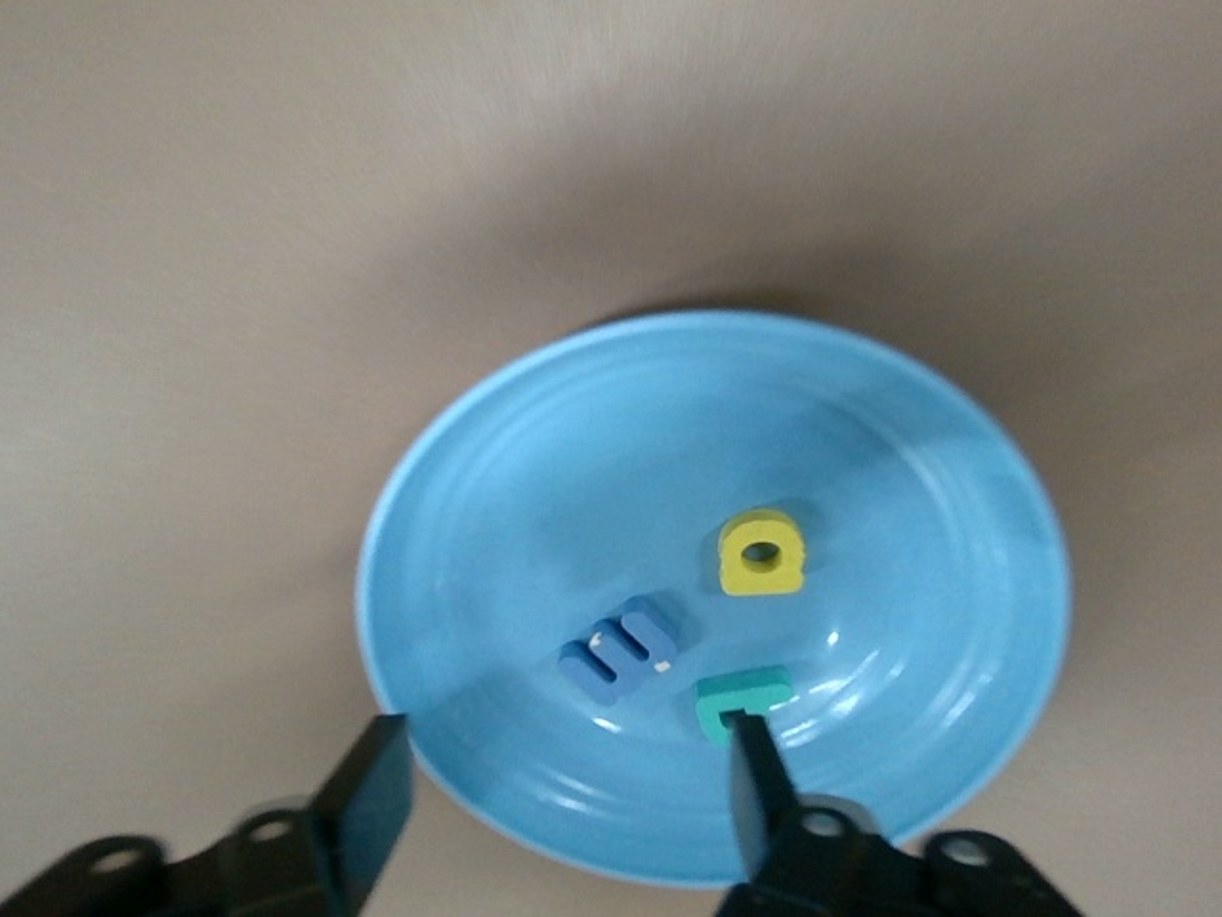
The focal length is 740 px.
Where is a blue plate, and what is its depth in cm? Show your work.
Location: (575, 488)
Edge pixels: (372, 682), (1046, 504)
Span in pixels = sqrt((1046 - 372)^2 + (682 - 504)^2) = 697 px
Real span ≈ 19.3 cm
Distance from the camera = focal length * real span / span in pixels = 740 * 19.3 / 697 = 20.5 cm
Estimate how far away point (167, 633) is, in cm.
25.5
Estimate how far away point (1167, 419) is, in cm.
20.2
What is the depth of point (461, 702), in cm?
23.9
